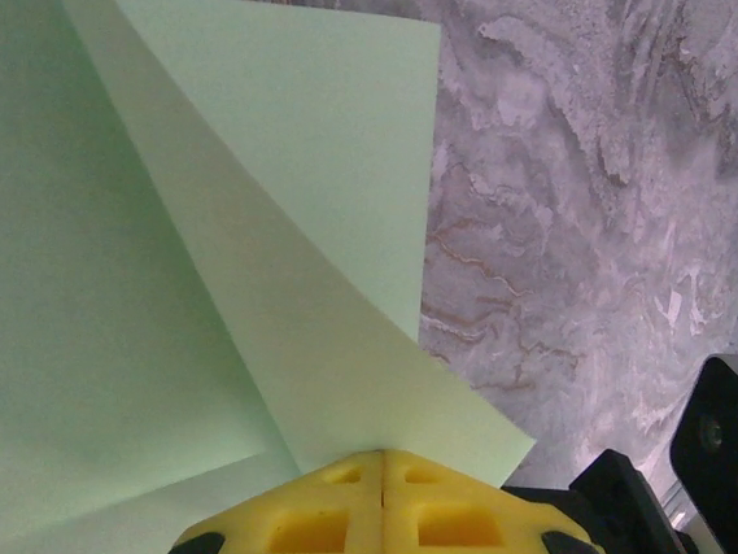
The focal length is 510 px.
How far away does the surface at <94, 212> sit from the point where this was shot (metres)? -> The camera is separated from the surface at <94, 212> by 0.074 m.
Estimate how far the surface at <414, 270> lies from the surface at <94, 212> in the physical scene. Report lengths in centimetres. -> Measured point to point, the surface at <94, 212> and the surface at <414, 270> are 7.6 cm apart.
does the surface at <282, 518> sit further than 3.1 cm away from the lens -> Yes.
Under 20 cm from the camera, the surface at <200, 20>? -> Yes.
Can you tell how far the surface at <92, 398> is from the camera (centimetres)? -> Along the camera's viewing axis, the surface at <92, 398> is 8.1 cm out.
